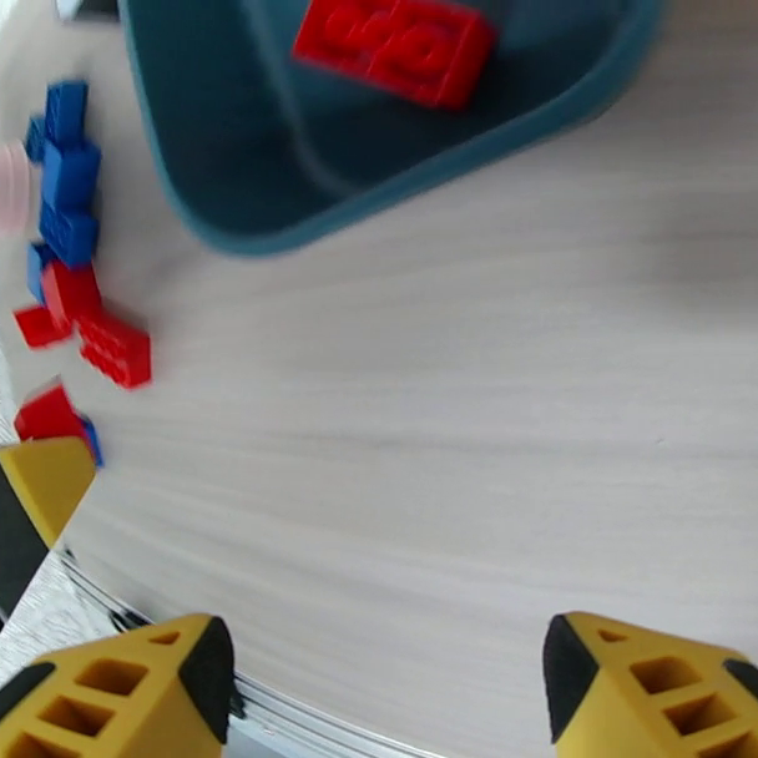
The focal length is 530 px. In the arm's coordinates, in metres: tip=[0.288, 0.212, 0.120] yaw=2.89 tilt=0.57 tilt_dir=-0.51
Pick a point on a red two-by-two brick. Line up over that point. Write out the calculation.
Red two-by-two brick: at (114, 345)
Where the gripper would land: (567, 436)
Offset right in the picture ≈ -0.255 m
Offset up in the picture ≈ 0.006 m
Picture right, in the arm's axes = (cos(yaw), sin(yaw)) = (cos(2.89), sin(2.89)) = (-0.969, 0.249)
Picture up, in the arm's axes = (-sin(yaw), cos(yaw)) = (-0.249, -0.969)
Move = offset right × picture right + offset up × picture up = -0.255 × (-0.969, 0.249) + 0.006 × (-0.249, -0.969) = (0.246, -0.069) m
Goal = tip + move = (0.288, 0.212) + (0.246, -0.069) = (0.534, 0.143) m
Distance to move = √(0.246² + (-0.069)²) = 0.255 m
Lined up before moving (within 0.02 m)? 0.255 ≥ 0.02, so no
